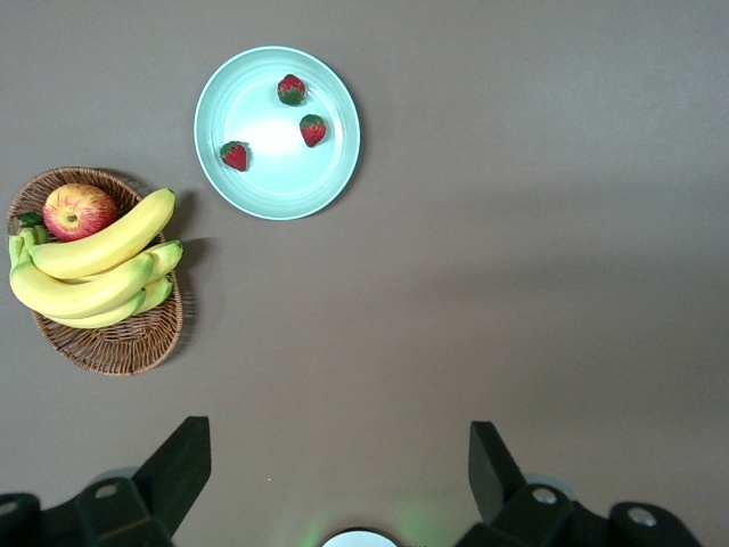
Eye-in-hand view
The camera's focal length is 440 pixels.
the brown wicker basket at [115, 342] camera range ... 24.0 in
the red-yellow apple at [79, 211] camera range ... 19.8 in
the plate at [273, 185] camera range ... 21.8 in
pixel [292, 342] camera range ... 24.3 in
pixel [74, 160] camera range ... 22.0 in
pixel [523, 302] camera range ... 23.4 in
